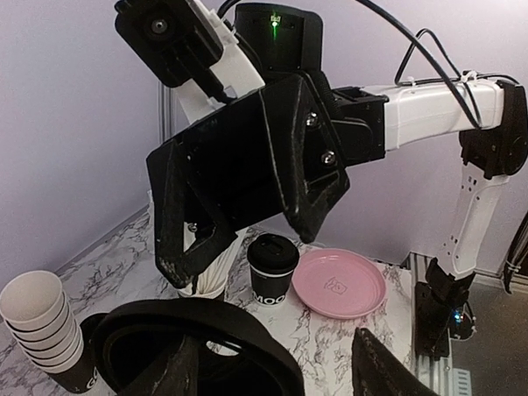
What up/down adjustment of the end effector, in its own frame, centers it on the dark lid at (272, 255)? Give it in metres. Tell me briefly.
Shift 0.207 metres down.
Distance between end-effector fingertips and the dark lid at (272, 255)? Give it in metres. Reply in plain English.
Straight-line range from the fingertips to the dark lid at (272, 255): 0.389 metres.
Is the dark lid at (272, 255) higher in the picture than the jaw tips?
Yes.
